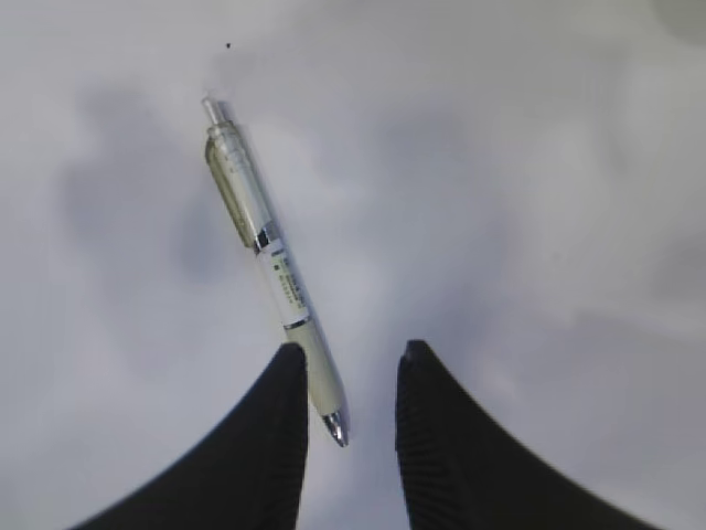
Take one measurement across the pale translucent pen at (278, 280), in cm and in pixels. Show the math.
Real size ~ 15.3 cm
Opposite edges: (204, 99), (346, 444)
Apparent size = sqrt((346 - 204)**2 + (444 - 99)**2) = 373 px
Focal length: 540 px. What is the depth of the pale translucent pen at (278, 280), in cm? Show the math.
Distance = focal length * real size / apparent size = 540 * 15.3 / 373 = 22.2 cm
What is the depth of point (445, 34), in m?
0.21
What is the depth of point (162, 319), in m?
0.23
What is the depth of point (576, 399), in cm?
22.4
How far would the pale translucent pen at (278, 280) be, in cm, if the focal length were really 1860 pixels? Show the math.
Distance = focal length * real size / apparent size = 1860 * 15.3 / 373 = 76.3 cm
